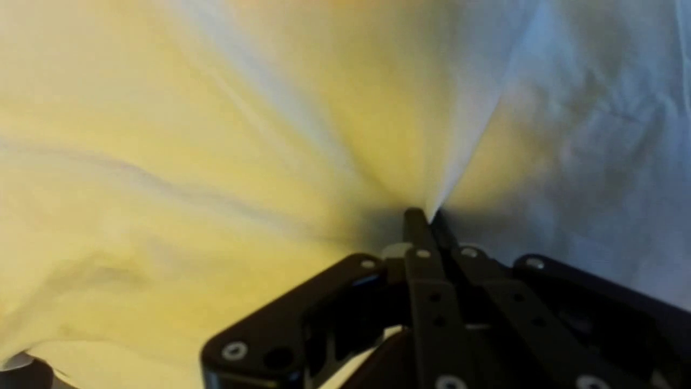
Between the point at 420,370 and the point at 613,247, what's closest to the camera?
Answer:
The point at 420,370 is closest.
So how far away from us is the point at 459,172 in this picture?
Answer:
I'd say 6.3 inches.
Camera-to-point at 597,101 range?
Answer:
Close to 5.6 inches.
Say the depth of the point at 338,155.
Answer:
6.6 inches or so.
